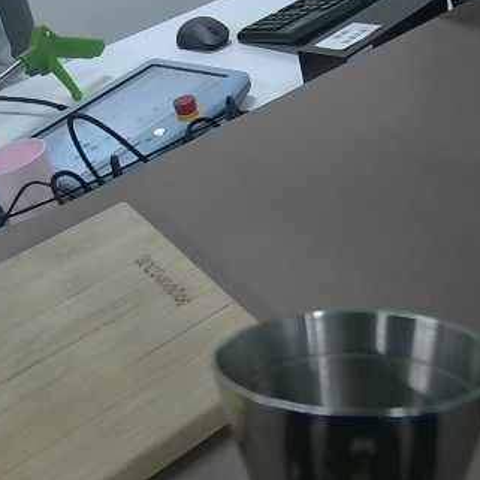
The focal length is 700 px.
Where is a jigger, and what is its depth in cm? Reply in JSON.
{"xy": [358, 425], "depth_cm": 14.3}
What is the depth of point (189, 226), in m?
0.535
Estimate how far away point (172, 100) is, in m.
0.941
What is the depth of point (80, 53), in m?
1.099
